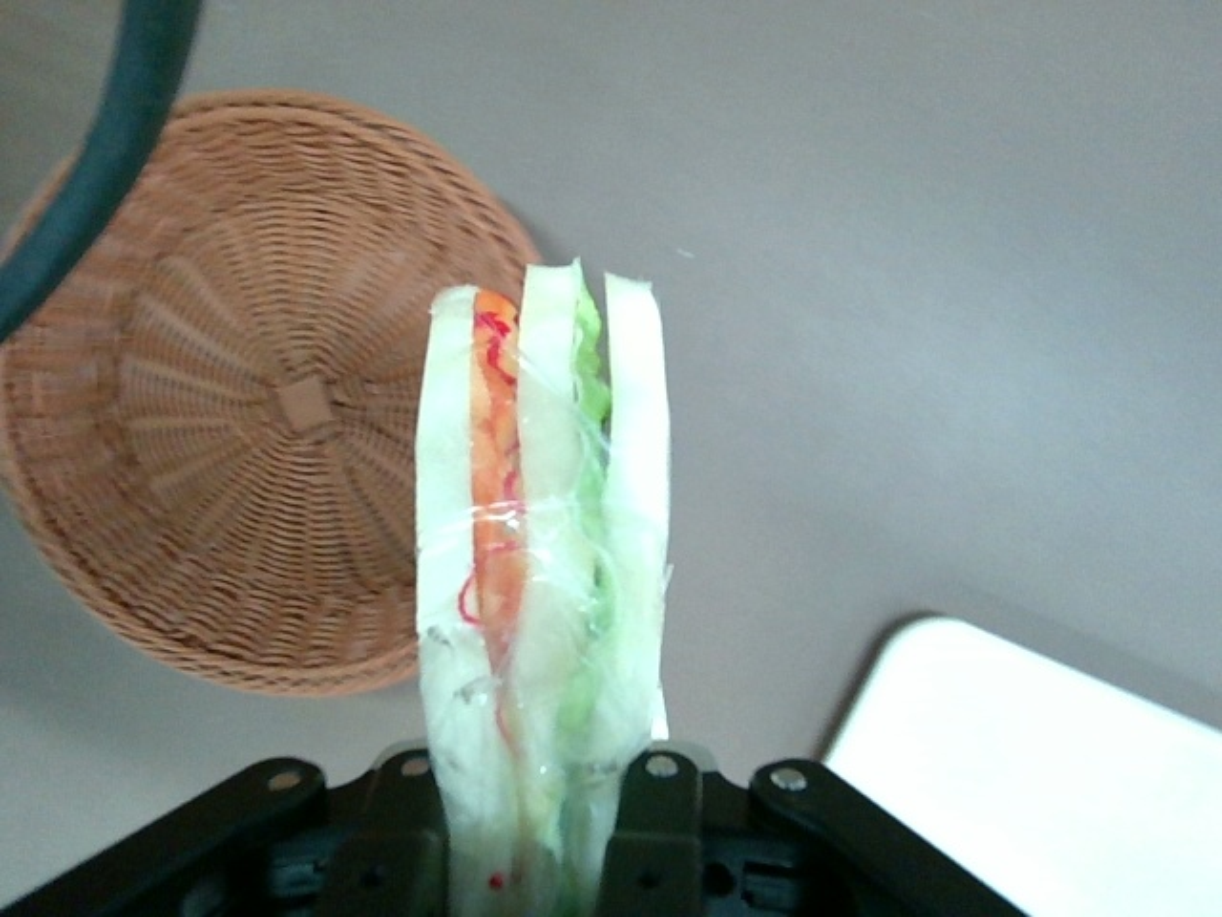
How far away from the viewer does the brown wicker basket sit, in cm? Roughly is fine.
Approx. 40cm
